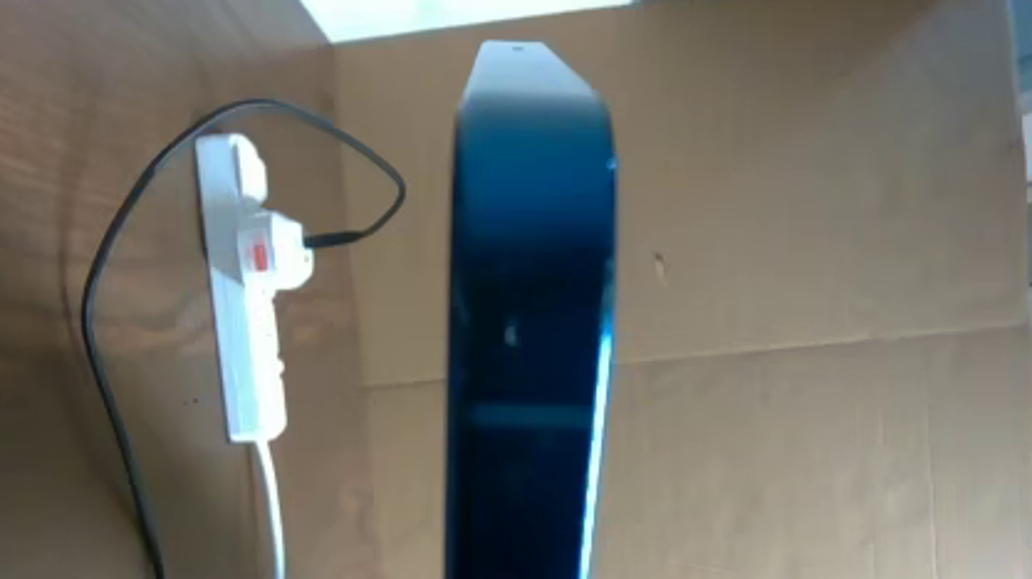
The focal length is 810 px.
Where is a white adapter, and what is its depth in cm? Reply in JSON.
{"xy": [258, 256], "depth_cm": 52.3}
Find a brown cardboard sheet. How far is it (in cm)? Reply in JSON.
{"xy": [820, 523], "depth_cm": 93.3}
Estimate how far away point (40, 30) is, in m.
0.36
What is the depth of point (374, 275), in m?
0.97
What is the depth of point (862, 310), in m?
0.91
